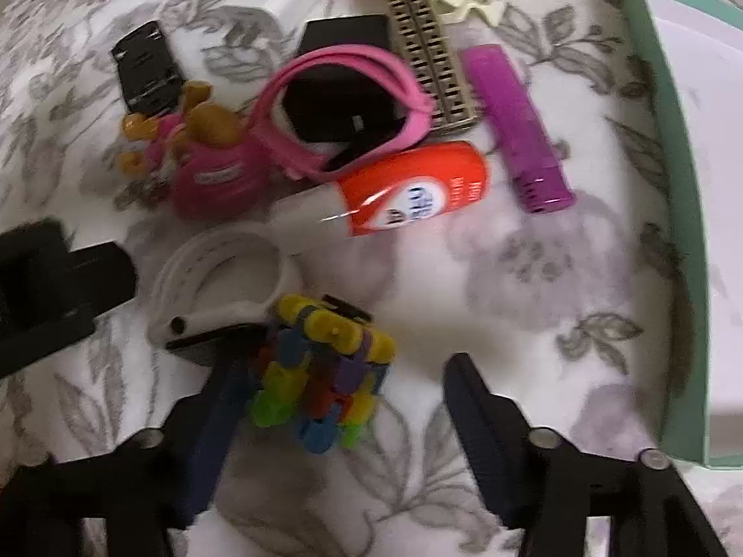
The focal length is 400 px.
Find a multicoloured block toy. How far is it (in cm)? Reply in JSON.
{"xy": [323, 364], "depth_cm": 11.5}
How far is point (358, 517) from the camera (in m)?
0.119
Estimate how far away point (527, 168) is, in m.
0.133
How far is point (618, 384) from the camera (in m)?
0.113
